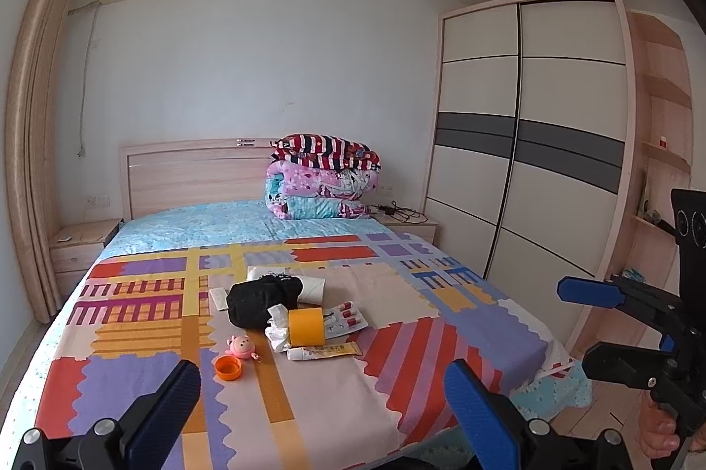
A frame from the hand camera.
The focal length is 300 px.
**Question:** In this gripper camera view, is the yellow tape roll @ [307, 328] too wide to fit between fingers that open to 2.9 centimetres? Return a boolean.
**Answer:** true

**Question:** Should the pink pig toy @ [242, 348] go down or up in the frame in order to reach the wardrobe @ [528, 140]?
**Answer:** up

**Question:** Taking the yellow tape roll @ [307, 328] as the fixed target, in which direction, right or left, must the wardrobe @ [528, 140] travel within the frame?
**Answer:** left

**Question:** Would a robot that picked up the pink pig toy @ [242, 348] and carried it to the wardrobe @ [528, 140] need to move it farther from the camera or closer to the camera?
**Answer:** farther

